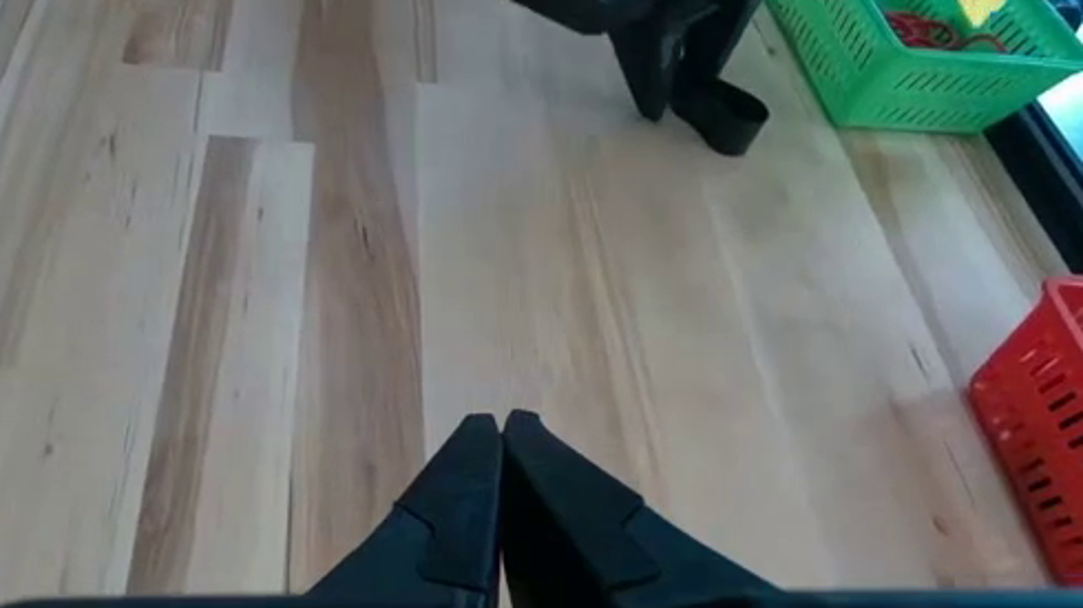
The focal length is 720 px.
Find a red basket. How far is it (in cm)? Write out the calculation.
Position in the image: (1050, 407)
Edges: (1050, 281), (1050, 567)
Span in pixels = 567 - 281 = 286 px
True span ~ 10.1 cm
Distance from the camera = focal length * true span / span in pixels = 720 * 10.1 / 286 = 25.4 cm
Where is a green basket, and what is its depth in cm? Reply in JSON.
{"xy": [894, 87], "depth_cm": 34.2}
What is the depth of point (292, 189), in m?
0.29
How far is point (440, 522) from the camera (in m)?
0.07
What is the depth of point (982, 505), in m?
0.27
